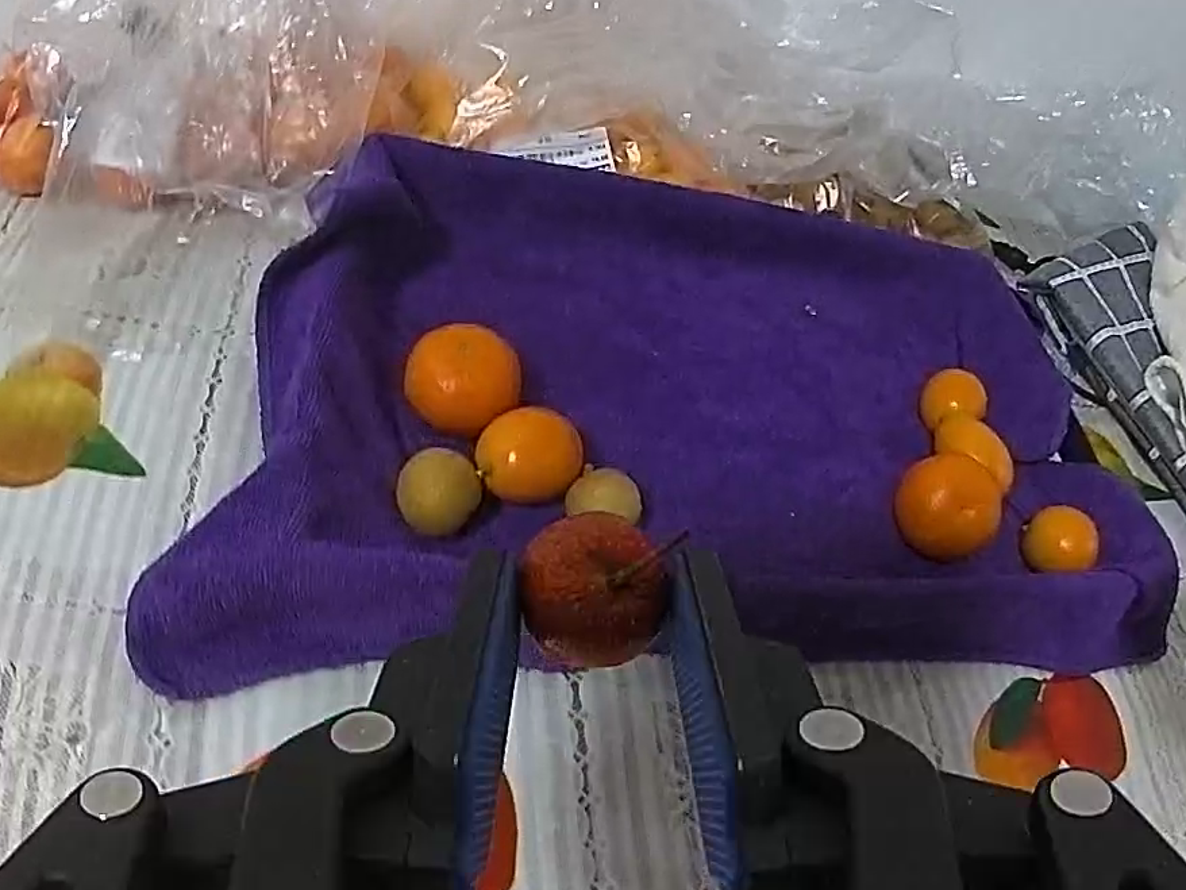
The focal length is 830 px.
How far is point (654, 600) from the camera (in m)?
0.12
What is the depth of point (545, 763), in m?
0.22
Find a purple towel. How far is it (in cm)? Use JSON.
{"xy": [713, 303], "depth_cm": 38.0}
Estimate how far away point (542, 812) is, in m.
0.21
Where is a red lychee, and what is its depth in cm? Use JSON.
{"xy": [592, 589], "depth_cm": 11.4}
